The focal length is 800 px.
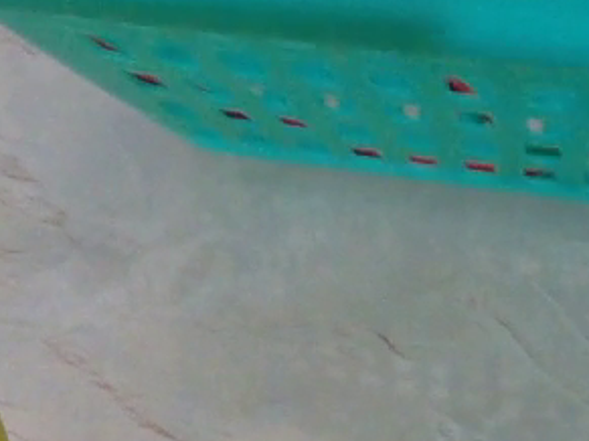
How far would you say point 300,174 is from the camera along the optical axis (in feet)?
0.559

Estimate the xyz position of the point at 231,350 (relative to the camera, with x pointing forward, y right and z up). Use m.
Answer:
(0.157, -0.011, -0.025)

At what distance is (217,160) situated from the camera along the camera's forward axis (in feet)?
0.578

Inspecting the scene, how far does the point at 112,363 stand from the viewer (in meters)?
0.161

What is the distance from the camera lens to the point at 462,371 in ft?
0.476

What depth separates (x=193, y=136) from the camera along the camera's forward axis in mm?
168

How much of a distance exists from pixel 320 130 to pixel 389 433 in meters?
0.055

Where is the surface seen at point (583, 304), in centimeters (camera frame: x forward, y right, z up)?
(14.5, 5.4, -1.6)

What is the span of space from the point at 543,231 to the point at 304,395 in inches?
2.18

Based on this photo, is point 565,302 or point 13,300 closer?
point 565,302

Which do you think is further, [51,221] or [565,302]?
[51,221]

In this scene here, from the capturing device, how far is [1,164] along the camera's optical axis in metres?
0.188

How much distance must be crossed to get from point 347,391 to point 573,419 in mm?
41

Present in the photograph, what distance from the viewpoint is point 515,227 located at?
0.154m

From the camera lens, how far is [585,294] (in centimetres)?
14.6

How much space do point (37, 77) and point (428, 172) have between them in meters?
0.101

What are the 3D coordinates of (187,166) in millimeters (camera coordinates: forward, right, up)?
(177, -23, 12)

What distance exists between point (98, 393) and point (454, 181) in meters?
0.079

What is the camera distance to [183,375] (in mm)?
157

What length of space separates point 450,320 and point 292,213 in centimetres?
4.0
